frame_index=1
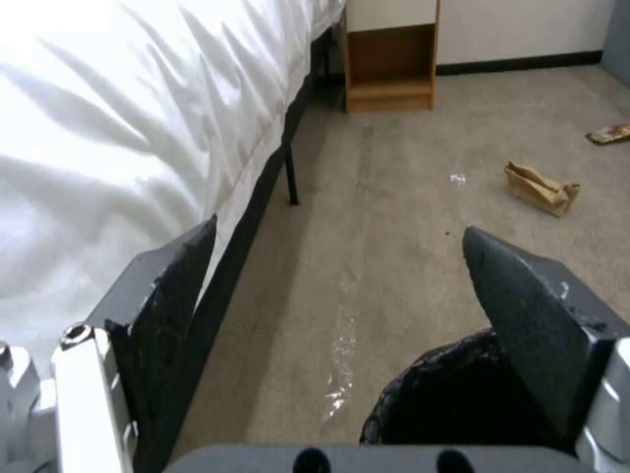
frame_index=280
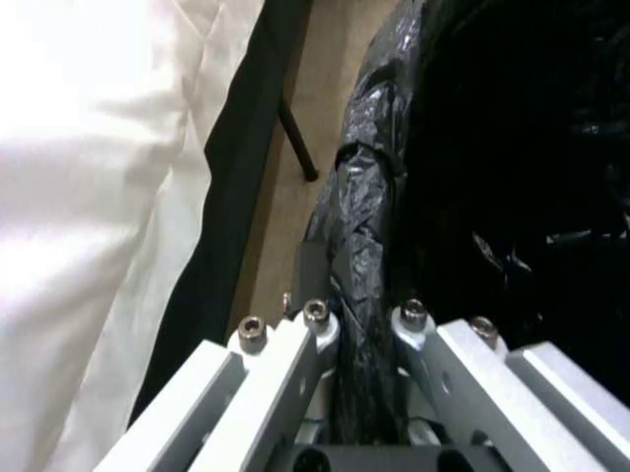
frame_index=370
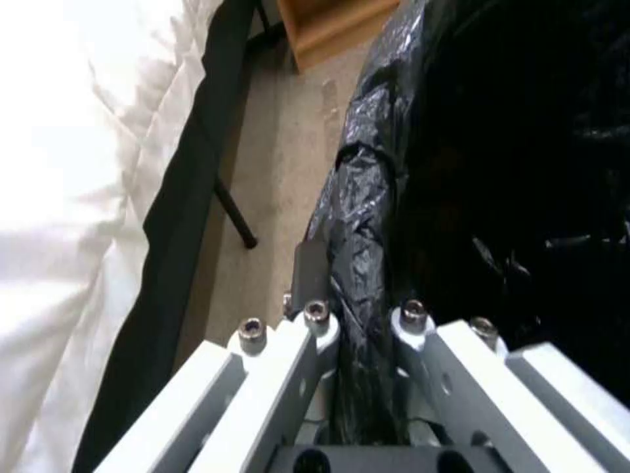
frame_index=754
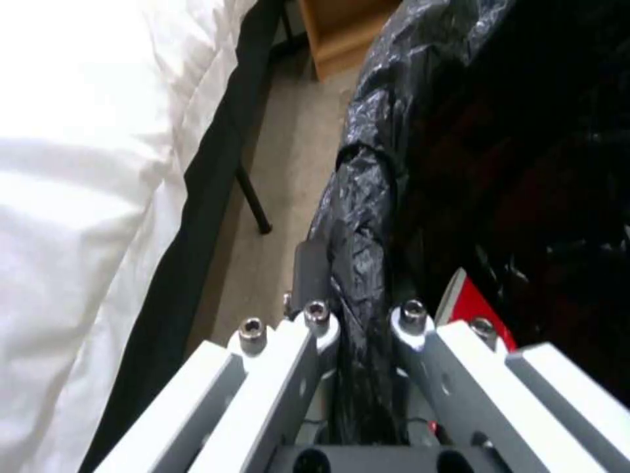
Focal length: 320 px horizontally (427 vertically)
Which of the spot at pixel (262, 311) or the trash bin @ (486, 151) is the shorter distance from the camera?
the trash bin @ (486, 151)
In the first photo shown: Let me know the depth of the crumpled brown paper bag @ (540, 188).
~89.1 cm
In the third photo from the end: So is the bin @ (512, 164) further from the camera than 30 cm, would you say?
no
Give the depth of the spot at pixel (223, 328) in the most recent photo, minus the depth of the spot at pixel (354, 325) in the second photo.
59.6 cm
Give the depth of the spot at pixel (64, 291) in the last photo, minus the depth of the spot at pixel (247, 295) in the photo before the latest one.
-47.1 cm
